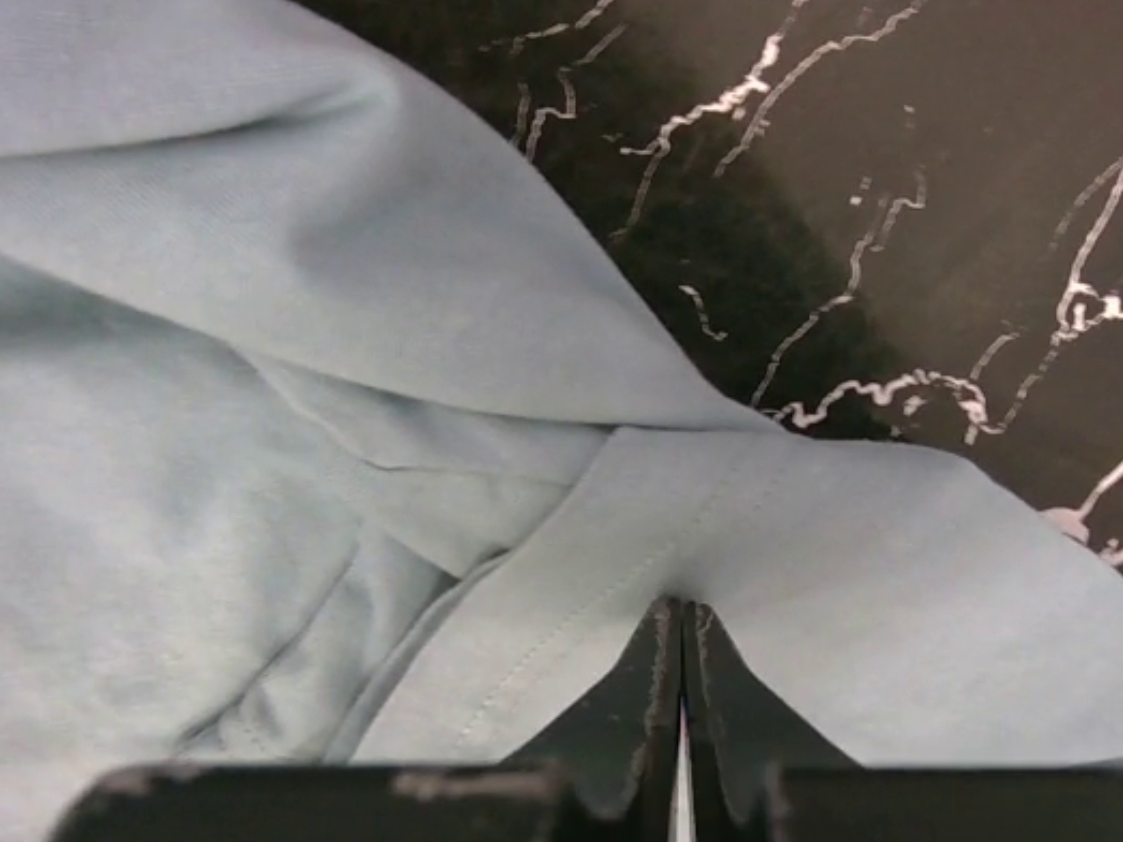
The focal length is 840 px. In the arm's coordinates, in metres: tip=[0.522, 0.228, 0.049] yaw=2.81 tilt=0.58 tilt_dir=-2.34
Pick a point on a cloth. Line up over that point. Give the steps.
Cloth: pixel (898, 608)
Spot straight below the gripper: (638, 546)
Error right in the image ~ 0.044 m
Error up in the image ~ -0.006 m
Image right, in the arm's axes = (cos(yaw), sin(yaw)) = (cos(2.81), sin(2.81)) = (-0.946, 0.326)
Image up, in the arm's axes = (-sin(yaw), cos(yaw)) = (-0.326, -0.946)
Move = error right * image right + error up * image up = 0.044 * (-0.946, 0.326) + (-0.006) * (-0.326, -0.946) = (-0.040, 0.020) m
New position = tip + move = (0.522, 0.228) + (-0.040, 0.020) = (0.482, 0.248) m
Distance to move = sqrt((-0.040)**2 + 0.020**2) = 0.045 m
Lined up to begin with (within 0.02 m)? 0.045 >= 0.02, so no
